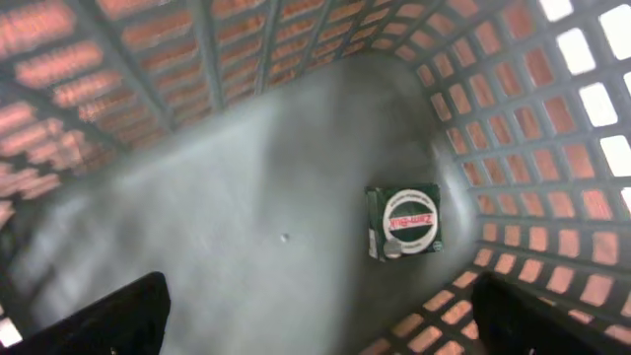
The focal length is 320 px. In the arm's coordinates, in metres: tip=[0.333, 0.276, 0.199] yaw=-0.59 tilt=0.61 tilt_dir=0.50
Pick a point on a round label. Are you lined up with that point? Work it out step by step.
Round label: pixel (410, 213)
Going straight down, the gripper lands at: (249, 234)
Offset right in the image ≈ 0.134 m
Offset up in the image ≈ 0.017 m
Image right, in the arm's axes = (cos(yaw), sin(yaw)) = (cos(-0.59), sin(-0.59)) = (0.831, -0.556)
Image up, in the arm's axes = (-sin(yaw), cos(yaw)) = (0.556, 0.831)
Move = offset right × image right + offset up × image up = 0.134 × (0.831, -0.556) + 0.017 × (0.556, 0.831) = (0.121, -0.060) m
Goal = tip + move = (0.333, 0.276) + (0.121, -0.060) = (0.454, 0.216) m
Distance to move = √(0.121² + (-0.060)²) = 0.135 m
Lined up (within 0.02 m)? 0.135 ≥ 0.02, so no
